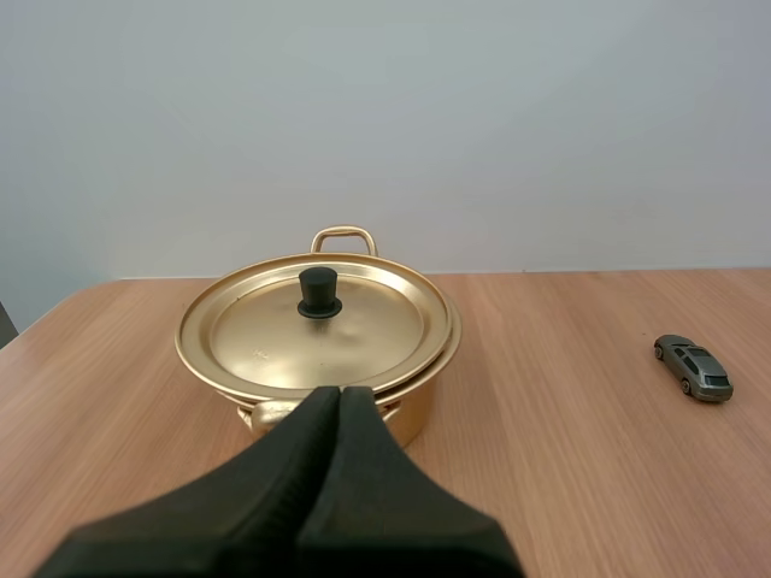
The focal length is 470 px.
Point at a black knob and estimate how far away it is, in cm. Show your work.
Position in the image: (319, 304)
Opposite edges: (319, 267), (319, 318)
Size in pixels = 318 - 267 = 51 px
Real size: about 3.1 cm
Distance from the camera = focal length * real size / size in pixels = 470 * 3.1 / 51 = 28.6 cm
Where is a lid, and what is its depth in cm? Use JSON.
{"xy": [287, 325], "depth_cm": 28.3}
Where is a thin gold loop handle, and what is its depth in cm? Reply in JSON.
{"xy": [346, 229], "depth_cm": 39.2}
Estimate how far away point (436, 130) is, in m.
0.42
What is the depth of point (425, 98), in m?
0.41
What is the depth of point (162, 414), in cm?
32.1
